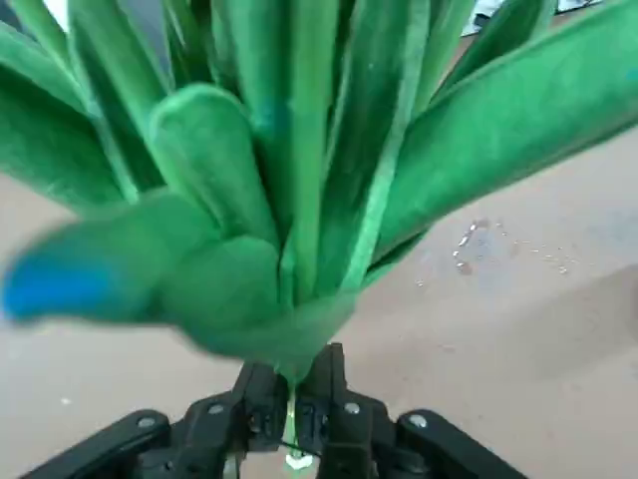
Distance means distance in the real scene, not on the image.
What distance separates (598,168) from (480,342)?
0.976ft

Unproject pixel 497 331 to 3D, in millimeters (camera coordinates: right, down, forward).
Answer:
(241, 121, 525)

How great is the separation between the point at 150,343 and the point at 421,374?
39.7cm

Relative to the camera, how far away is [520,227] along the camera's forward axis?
21.23 inches

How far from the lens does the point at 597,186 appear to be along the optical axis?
0.536m

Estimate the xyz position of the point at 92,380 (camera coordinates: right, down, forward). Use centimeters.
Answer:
(-34.6, 20.6, 57.5)

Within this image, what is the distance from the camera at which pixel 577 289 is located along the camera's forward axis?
52.1 centimetres

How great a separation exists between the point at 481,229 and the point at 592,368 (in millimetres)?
233

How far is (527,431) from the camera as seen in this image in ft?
1.666

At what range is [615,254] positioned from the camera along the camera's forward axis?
1.713 ft

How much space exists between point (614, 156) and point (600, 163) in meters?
0.022

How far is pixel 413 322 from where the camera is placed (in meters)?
0.538

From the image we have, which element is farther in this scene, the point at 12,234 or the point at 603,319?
the point at 12,234

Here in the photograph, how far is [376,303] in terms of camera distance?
547mm

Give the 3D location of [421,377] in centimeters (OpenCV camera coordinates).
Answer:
(13.6, 18.4, 52.9)

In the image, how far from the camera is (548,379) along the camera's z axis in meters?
0.512

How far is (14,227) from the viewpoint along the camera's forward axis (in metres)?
0.605

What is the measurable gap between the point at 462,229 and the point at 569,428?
0.974ft

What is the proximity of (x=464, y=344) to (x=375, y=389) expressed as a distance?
0.137 meters

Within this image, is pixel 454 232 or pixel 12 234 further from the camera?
pixel 12 234

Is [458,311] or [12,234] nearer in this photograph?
[458,311]
